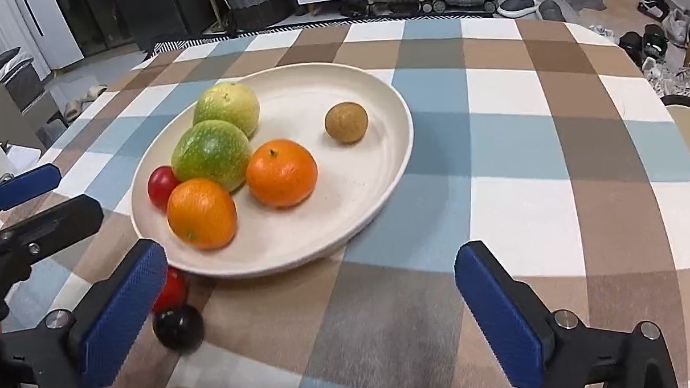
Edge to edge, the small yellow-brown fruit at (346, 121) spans 3.3 cm.
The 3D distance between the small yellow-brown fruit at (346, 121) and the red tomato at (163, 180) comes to 14.3 cm.
